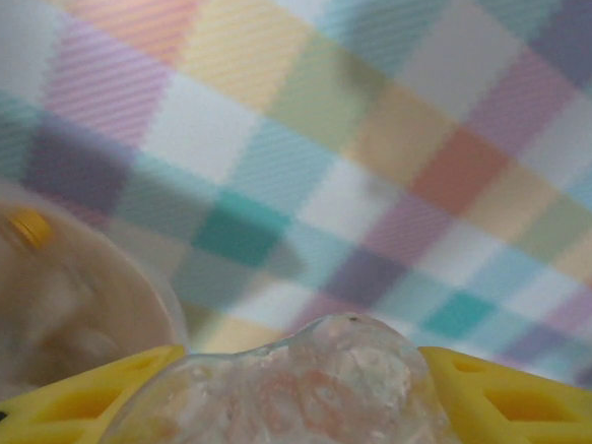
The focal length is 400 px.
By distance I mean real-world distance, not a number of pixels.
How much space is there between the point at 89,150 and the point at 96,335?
0.170 m

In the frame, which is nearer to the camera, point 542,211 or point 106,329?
point 106,329

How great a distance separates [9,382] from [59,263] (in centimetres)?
9.2

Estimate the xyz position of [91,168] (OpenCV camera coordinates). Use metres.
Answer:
(-0.198, -0.052, 0.386)

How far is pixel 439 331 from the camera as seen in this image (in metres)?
0.597

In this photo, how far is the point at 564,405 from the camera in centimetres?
6.5

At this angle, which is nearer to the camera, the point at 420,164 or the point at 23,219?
the point at 23,219

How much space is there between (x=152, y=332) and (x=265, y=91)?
225 millimetres

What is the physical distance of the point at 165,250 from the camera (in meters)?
0.454

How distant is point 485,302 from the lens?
1.868ft

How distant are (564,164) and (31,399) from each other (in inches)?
20.39

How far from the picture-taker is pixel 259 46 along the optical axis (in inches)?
13.26

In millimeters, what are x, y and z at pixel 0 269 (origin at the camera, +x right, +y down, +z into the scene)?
(-215, 35, 289)

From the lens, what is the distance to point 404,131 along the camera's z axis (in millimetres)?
398

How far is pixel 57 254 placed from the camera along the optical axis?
0.327m

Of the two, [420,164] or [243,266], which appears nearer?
[420,164]

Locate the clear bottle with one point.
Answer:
(297,404)

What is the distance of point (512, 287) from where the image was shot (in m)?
0.556
